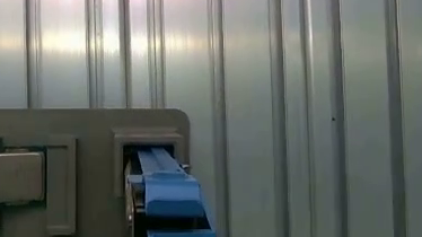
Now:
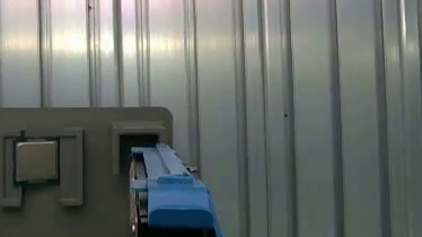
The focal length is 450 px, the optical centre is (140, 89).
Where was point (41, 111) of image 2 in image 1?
[24, 113]
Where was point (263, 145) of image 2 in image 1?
[306, 156]
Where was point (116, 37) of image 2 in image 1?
[123, 23]
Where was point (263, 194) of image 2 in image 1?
[306, 218]
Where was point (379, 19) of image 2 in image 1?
out of view
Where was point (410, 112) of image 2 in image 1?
out of view
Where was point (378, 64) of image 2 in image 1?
out of view
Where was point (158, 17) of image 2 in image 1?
out of view
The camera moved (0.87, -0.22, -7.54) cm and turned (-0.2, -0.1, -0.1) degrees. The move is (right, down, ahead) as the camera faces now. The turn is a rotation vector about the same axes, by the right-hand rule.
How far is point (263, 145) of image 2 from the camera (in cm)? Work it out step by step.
In image 1: (306, 156)
Lens distortion: small
With the camera's turn undone = (306, 156) rotated by (0.2, 0.1, 0.1) degrees = (307, 155)
Disparity in x = 307 - 263 = 44 px
Pixels from centre = 307 - 140 = 167 px
Depth = (focal length * move right - pixels from centre * move ahead) / disparity = (450 * 0.87 - 167 * (-7.54)) / 44 = (391.5 - (-1259.18)) / 44 = 1650.68 / 44 = 37.5 cm
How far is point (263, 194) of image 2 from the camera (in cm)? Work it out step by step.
In image 1: (306, 218)
Lens distortion: small
With the camera's turn undone = (306, 218) rotated by (0.2, 0.1, 0.1) degrees = (307, 217)
Disparity in x = 307 - 263 = 44 px
Pixels from centre = 307 - 140 = 167 px
Depth = (focal length * move right - pixels from centre * move ahead) / disparity = (450 * 0.87 - 167 * (-7.54)) / 44 = (391.5 - (-1259.18)) / 44 = 1650.68 / 44 = 37.5 cm
